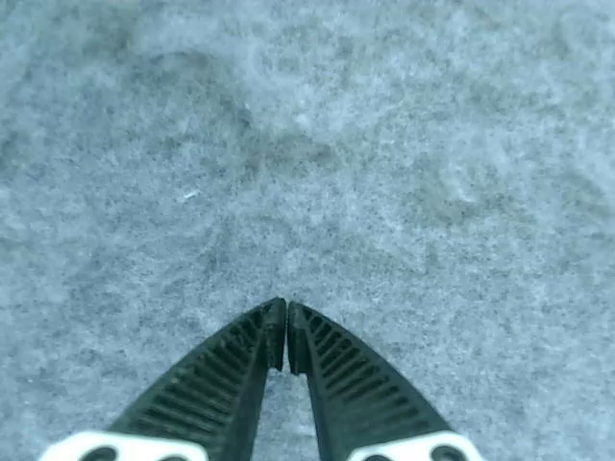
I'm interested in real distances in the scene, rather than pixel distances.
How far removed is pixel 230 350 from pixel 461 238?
0.078 metres

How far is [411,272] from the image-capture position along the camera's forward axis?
0.441 ft

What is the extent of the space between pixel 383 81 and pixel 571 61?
6.3 centimetres

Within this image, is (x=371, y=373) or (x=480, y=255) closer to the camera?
(x=371, y=373)

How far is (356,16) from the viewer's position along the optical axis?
0.487 ft

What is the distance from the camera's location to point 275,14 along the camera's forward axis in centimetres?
14.9

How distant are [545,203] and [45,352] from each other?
162mm

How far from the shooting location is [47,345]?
133 mm

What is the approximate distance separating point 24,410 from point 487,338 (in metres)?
0.142

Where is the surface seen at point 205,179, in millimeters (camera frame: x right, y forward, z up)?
(-37, 141, 17)

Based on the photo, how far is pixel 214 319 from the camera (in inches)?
5.26

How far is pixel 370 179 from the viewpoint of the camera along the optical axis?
0.457ft

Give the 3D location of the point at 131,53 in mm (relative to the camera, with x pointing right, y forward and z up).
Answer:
(-64, 148, 61)

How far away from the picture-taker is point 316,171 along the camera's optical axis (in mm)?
140

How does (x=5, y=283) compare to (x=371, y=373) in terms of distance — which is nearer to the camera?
(x=371, y=373)

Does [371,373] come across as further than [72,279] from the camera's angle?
No

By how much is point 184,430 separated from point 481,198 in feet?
0.352

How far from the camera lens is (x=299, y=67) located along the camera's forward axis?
146mm

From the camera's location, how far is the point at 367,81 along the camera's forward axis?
0.474 ft

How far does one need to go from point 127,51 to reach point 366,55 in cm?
8.1

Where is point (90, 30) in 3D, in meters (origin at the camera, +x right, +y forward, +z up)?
(-0.078, 0.150, 0.069)
